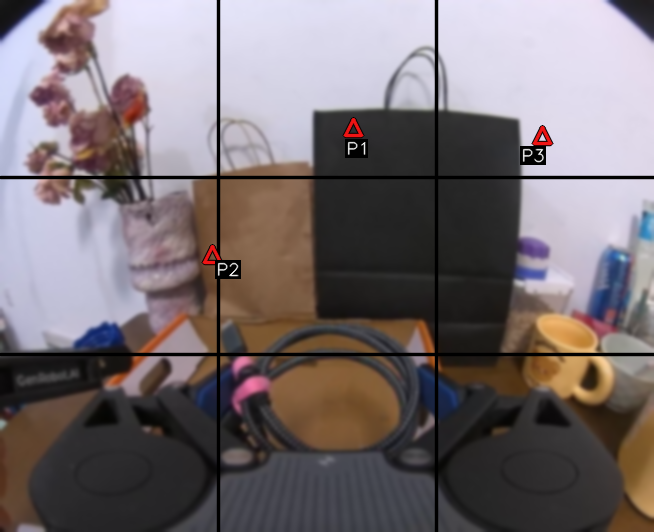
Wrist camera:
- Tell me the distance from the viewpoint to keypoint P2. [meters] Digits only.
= 0.466
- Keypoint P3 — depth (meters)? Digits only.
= 0.340
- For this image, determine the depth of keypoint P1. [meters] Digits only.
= 0.313
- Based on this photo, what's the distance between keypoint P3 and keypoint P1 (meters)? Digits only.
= 0.316
